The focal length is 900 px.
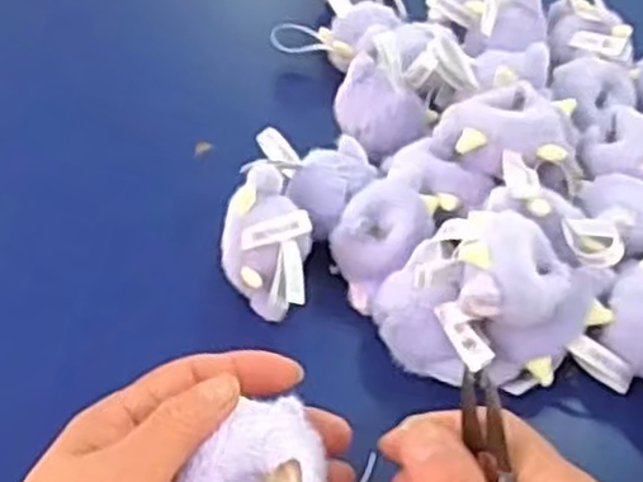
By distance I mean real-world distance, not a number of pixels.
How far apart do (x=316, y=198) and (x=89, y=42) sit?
0.270 m

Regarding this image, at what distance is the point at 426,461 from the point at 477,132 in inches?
9.17

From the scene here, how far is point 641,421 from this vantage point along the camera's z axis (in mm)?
450

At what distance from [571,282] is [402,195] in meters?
0.102

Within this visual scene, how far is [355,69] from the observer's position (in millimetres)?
561

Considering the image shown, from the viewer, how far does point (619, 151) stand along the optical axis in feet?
1.719

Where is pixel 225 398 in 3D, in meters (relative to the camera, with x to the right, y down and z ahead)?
(-0.036, 0.059, 0.330)

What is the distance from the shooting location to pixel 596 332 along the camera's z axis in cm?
45.6

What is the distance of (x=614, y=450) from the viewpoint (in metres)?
0.444

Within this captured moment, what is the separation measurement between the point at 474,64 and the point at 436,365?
209mm

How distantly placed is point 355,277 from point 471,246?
0.261 feet

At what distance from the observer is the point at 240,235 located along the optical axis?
0.468 meters

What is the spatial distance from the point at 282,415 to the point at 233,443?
2.3 cm

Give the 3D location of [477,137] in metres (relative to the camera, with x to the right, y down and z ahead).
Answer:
(0.083, -0.055, 0.502)

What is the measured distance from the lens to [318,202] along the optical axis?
50.4 centimetres

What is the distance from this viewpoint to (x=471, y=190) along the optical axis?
50.6 centimetres

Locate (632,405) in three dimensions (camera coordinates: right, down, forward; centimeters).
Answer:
(15.3, 8.2, 45.6)

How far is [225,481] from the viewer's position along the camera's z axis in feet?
1.035
